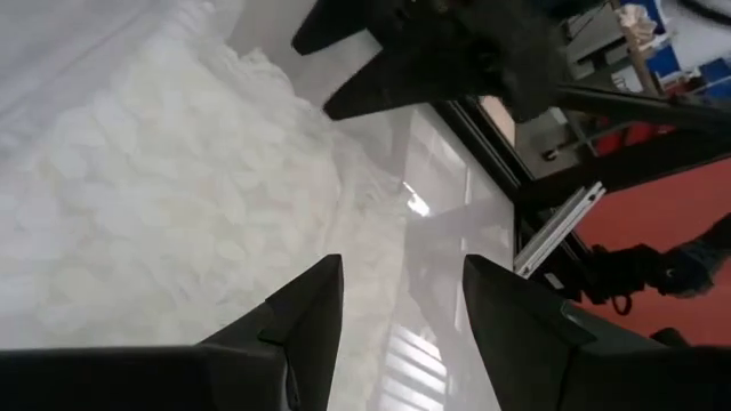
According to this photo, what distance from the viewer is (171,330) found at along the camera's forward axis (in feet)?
0.56

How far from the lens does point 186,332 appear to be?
0.17 m

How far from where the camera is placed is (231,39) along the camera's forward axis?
0.792 feet

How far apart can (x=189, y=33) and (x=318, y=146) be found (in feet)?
0.35

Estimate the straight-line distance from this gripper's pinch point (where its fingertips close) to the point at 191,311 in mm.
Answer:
123

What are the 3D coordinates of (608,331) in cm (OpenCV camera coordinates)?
(4.0, 2.1, 6.2)

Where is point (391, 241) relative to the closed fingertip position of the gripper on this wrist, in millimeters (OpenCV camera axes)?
(8, 7, 193)

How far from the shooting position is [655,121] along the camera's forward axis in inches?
14.68

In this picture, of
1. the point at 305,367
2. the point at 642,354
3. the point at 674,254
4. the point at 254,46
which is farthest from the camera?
the point at 674,254

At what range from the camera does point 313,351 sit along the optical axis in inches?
2.89

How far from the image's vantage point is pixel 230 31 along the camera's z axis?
24.2 cm

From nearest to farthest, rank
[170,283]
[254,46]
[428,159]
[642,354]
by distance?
1. [642,354]
2. [170,283]
3. [254,46]
4. [428,159]

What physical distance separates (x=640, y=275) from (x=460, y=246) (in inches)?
15.80

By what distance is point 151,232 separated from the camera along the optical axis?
17.8cm

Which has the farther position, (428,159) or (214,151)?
(428,159)

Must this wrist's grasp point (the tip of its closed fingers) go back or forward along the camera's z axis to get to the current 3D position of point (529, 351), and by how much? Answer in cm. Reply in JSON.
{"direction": "back", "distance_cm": 3.9}

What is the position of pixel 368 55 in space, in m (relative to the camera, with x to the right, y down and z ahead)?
(0.000, -0.147, 0.353)

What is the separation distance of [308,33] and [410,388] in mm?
256

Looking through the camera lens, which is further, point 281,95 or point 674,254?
point 674,254

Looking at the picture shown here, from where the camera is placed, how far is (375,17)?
9.59 inches

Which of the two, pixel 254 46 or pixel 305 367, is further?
pixel 254 46

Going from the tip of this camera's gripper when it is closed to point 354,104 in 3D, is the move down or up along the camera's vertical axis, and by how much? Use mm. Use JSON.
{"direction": "up", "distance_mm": 76}

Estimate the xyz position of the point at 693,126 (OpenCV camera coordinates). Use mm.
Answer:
(329, -84, 370)

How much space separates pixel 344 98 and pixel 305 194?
0.257 ft

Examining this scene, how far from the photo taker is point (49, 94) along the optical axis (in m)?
0.16

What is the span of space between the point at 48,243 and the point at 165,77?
0.344ft

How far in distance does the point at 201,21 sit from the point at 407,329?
0.843 ft
